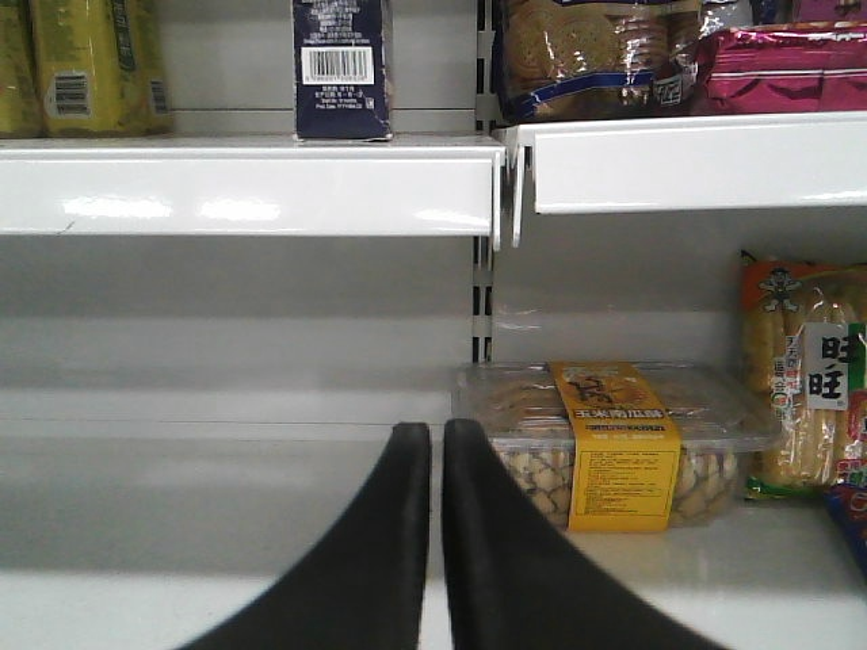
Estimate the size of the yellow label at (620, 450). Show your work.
Actual span: about 14.2 cm
Opposite edges: (610, 363), (630, 530)
Span in the image = sqrt((630 - 610)^2 + (530 - 363)^2) = 168 px
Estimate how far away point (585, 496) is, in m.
0.49
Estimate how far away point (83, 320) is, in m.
0.64
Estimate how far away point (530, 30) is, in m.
0.47
